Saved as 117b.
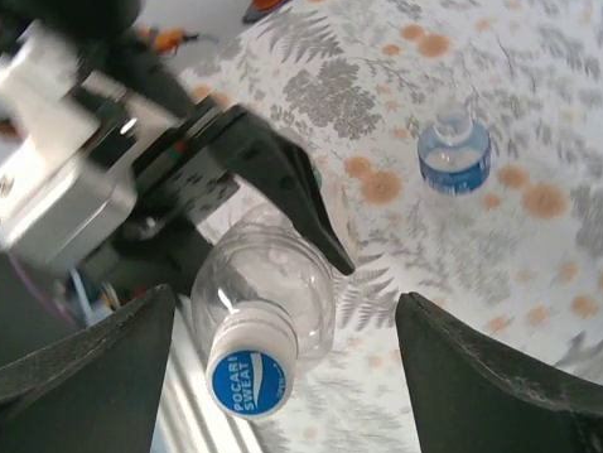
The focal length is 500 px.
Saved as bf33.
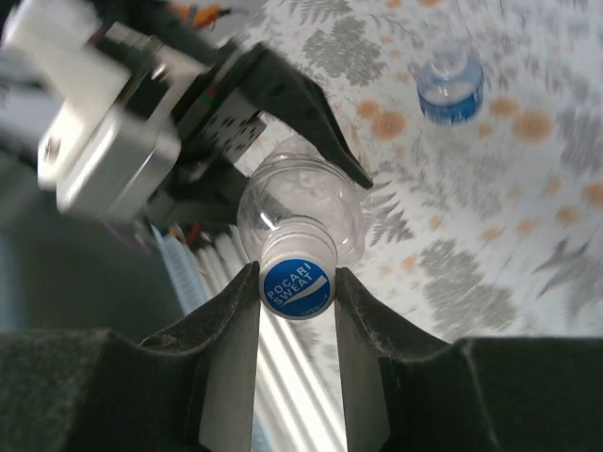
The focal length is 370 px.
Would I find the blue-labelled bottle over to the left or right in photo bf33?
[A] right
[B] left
A
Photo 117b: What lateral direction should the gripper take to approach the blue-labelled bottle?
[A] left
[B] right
B
